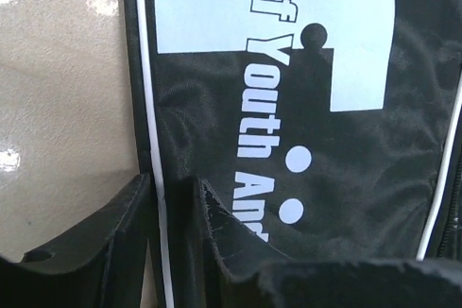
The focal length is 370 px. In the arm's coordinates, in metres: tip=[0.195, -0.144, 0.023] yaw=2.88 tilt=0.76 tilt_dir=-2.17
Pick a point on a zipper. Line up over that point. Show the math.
Zipper: at (456, 184)
Where the gripper would land: (170, 186)
Error right in the image ≈ 0.139 m
Error up in the image ≈ -0.007 m
Image right, in the arm's axes = (cos(yaw), sin(yaw)) = (cos(2.88), sin(2.88)) = (-0.966, 0.259)
Image up, in the arm's axes = (-sin(yaw), cos(yaw)) = (-0.259, -0.966)
Move = error right · image right + error up · image up = 0.139 · (-0.966, 0.259) + (-0.007) · (-0.259, -0.966) = (-0.132, 0.043) m
Target = tip + move = (0.195, -0.144) + (-0.132, 0.043) = (0.063, -0.101) m
Distance to move = √((-0.132)² + 0.043²) = 0.139 m
Lined up to begin with (within 0.02 m)? 0.139 ≥ 0.02, so no
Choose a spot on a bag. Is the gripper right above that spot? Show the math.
Bag: at (305, 32)
Where the gripper would land: (170, 186)
Error right in the image ≈ 0.055 m
Error up in the image ≈ 0.061 m
Image right, in the arm's axes = (cos(yaw), sin(yaw)) = (cos(2.88), sin(2.88)) = (-0.966, 0.259)
Image up, in the arm's axes = (-sin(yaw), cos(yaw)) = (-0.259, -0.966)
Move = error right · image right + error up · image up = 0.055 · (-0.966, 0.259) + 0.061 · (-0.259, -0.966) = (-0.069, -0.045) m
Target = tip + move = (0.195, -0.144) + (-0.069, -0.045) = (0.126, -0.189) m
Distance to move = √((-0.069)² + (-0.045)²) = 0.082 m
Lined up (within 0.02 m)? 0.082 ≥ 0.02, so no
